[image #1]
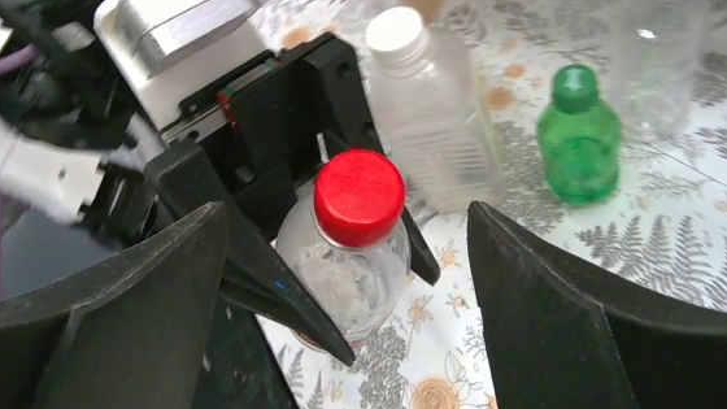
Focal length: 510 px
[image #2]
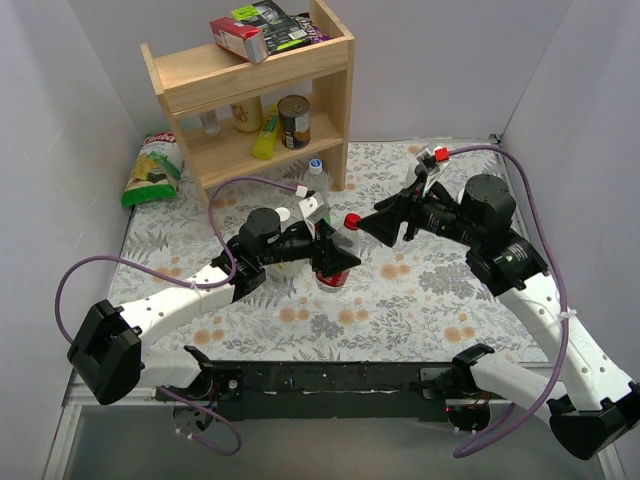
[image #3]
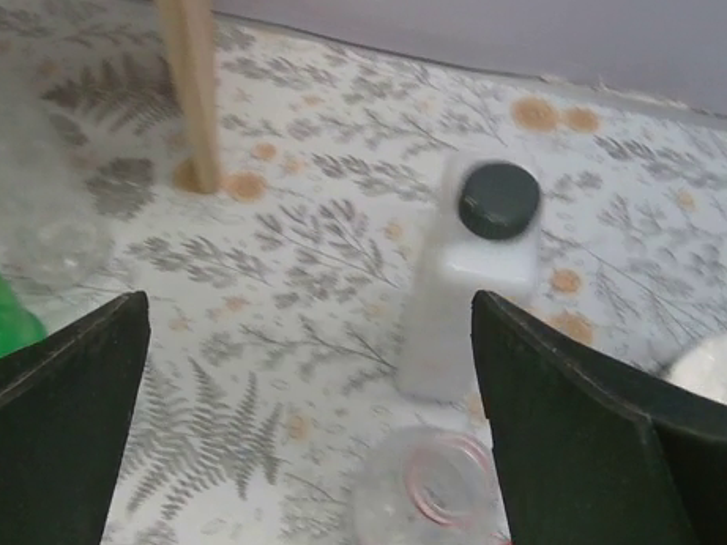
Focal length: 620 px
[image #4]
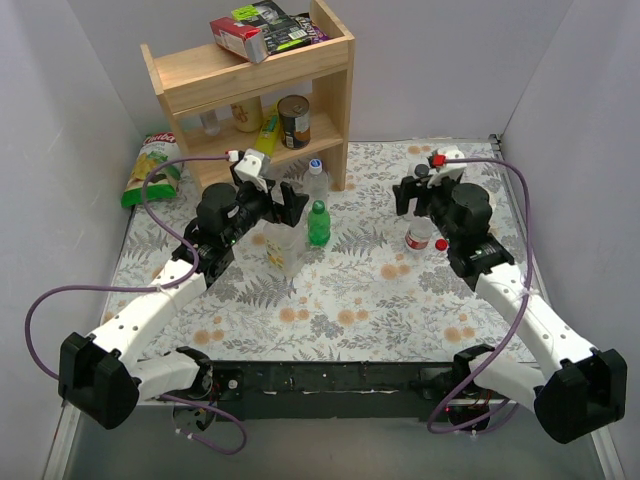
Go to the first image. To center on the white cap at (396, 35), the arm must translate right.
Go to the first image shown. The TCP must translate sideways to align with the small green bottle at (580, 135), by 16.9 cm right.
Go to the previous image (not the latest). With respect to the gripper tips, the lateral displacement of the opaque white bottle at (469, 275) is 6.8 cm right.
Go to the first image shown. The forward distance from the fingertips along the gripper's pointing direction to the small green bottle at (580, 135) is 16.5 cm.
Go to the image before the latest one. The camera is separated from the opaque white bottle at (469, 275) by 26.7 cm.
